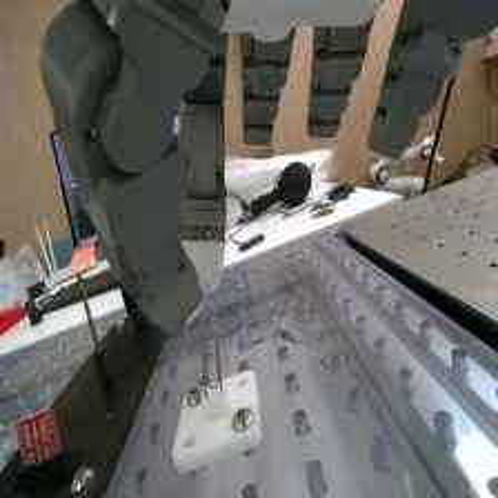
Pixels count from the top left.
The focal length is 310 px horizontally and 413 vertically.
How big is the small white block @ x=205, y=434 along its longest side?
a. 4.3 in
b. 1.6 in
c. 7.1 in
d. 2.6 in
b. 1.6 in
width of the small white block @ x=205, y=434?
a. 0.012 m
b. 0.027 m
b. 0.027 m
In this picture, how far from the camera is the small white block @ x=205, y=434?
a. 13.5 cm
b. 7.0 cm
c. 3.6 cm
a. 13.5 cm
